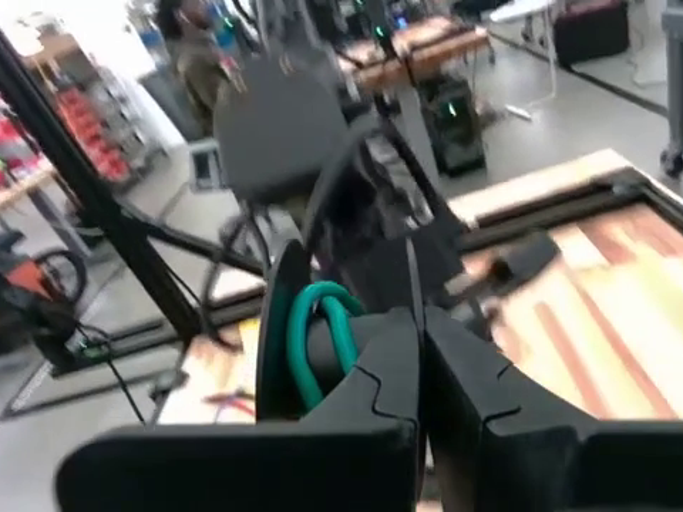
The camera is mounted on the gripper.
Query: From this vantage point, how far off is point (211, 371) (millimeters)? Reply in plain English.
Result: Roughly 689mm.
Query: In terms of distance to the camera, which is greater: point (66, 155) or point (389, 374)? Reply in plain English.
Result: It would be point (66, 155).
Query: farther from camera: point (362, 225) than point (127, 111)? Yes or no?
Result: no
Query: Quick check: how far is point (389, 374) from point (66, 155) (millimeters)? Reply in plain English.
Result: Looks like 680mm.
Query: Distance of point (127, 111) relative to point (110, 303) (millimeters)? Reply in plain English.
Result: About 3183mm.
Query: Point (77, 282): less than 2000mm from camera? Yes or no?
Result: no
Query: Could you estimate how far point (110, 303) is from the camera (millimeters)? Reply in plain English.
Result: Around 3000mm.
